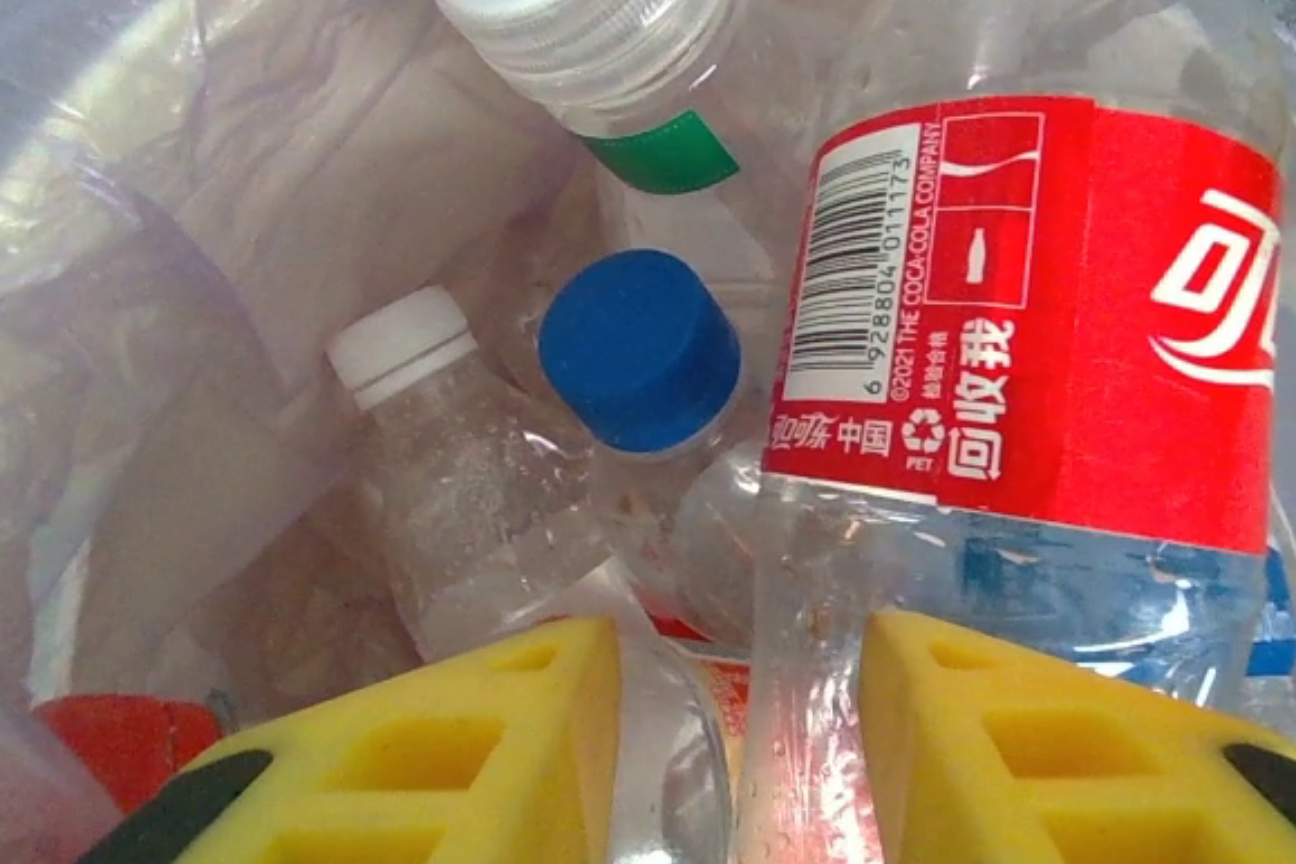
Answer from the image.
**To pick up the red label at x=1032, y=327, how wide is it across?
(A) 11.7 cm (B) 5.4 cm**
(B) 5.4 cm

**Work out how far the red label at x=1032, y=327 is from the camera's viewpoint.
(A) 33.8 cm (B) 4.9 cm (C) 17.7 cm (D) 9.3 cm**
(D) 9.3 cm

